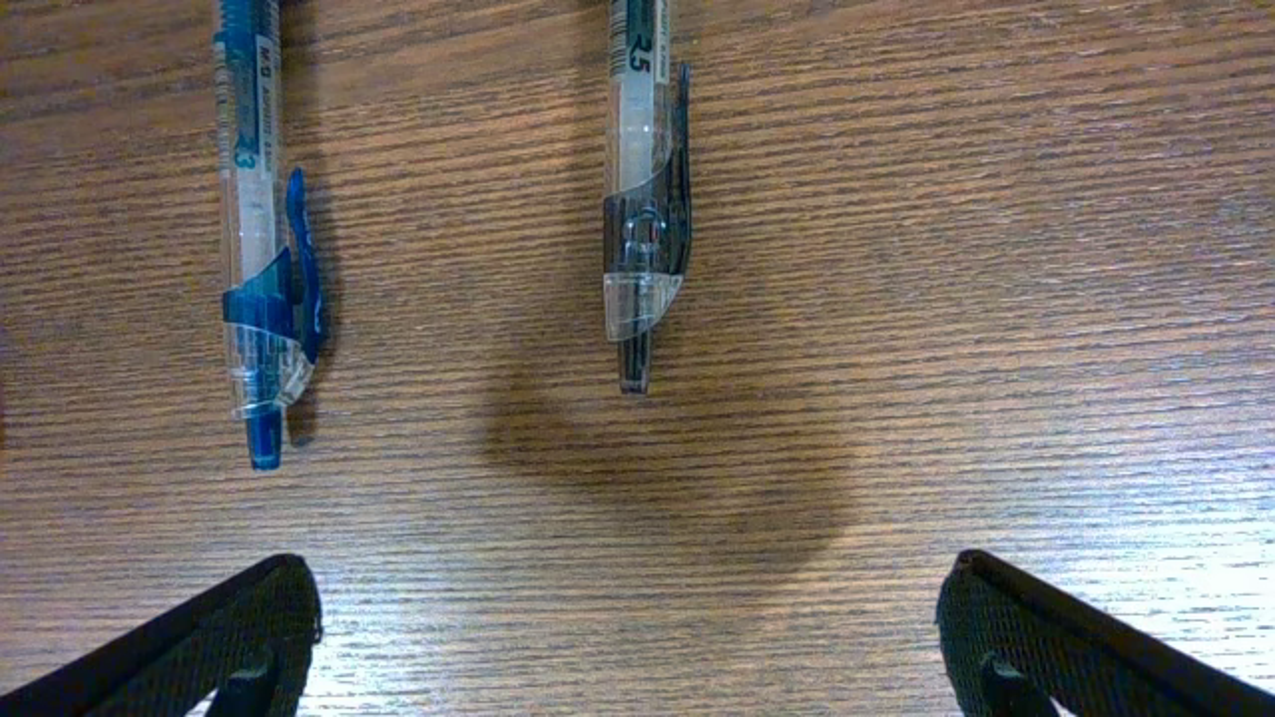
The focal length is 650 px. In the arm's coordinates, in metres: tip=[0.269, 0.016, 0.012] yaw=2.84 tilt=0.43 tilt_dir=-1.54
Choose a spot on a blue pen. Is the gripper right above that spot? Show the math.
Blue pen: pixel (271, 321)
Going straight down, the gripper lands at: (654, 539)
Error right in the image ~ -0.068 m
Error up in the image ~ 0.038 m
Image right, in the arm's axes = (cos(yaw), sin(yaw)) = (cos(2.84), sin(2.84)) = (-0.955, 0.297)
Image up, in the arm's axes = (-sin(yaw), cos(yaw)) = (-0.297, -0.955)
Move = error right * image right + error up * image up = -0.068 * (-0.955, 0.297) + 0.038 * (-0.297, -0.955) = (0.054, -0.056) m
New position = tip + move = (0.269, 0.016) + (0.054, -0.056) = (0.323, -0.040) m
Distance to move = sqrt(0.054**2 + (-0.056)**2) = 0.078 m
Lined up (within 0.02 m)? 0.078 >= 0.02, so no
